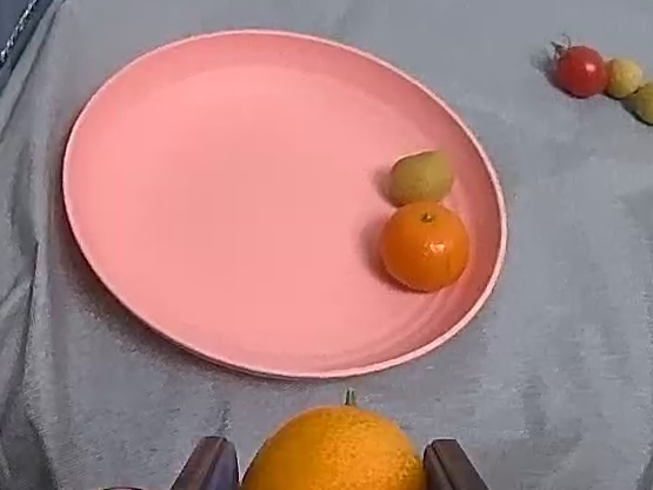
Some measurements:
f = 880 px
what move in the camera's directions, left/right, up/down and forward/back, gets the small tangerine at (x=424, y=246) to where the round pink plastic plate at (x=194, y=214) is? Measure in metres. left by 0.099 meters / up by 0.014 meters / forward by 0.013 meters
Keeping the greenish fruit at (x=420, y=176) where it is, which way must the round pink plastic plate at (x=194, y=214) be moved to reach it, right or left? right
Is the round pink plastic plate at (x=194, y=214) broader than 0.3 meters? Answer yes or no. no
